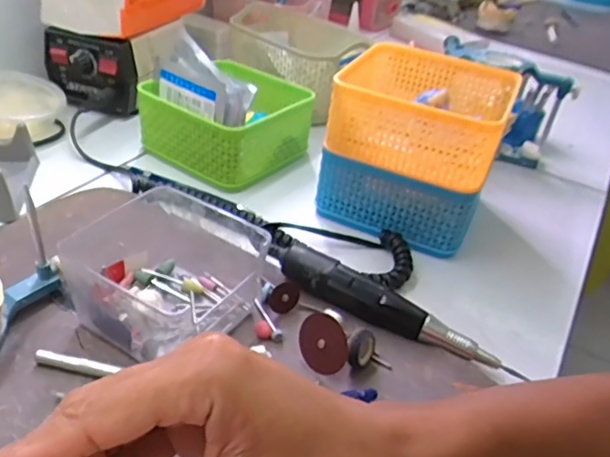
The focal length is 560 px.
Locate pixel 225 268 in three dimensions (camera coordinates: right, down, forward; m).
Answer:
(-0.057, 0.029, 0.402)

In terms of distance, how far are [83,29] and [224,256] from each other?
1.020 feet

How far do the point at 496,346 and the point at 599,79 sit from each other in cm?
51.2

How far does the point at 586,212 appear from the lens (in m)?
0.565

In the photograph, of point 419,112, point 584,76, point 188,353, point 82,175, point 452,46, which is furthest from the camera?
point 584,76

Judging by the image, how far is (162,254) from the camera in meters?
0.407

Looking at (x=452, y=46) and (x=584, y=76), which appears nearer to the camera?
(x=452, y=46)

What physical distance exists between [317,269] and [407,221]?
0.103m

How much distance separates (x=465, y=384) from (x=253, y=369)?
0.207 m

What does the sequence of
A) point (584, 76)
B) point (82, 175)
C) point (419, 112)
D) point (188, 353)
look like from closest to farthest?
point (188, 353) → point (419, 112) → point (82, 175) → point (584, 76)

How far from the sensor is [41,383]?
314 mm

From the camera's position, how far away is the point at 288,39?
2.418ft

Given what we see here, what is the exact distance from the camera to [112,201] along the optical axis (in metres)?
0.465

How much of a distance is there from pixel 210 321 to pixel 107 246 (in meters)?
0.123

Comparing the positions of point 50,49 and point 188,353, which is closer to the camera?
point 188,353

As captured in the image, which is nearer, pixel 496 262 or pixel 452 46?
pixel 496 262

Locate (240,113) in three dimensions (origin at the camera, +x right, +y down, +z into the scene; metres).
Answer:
(-0.055, -0.098, 0.477)

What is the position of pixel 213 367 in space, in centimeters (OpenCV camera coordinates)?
(-3.0, 4.6, 18.5)

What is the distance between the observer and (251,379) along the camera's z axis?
0.188 meters

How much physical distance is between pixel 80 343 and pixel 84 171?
220mm

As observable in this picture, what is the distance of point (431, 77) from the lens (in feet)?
1.703

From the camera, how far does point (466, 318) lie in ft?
2.120

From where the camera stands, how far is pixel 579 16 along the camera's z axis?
3.956 feet
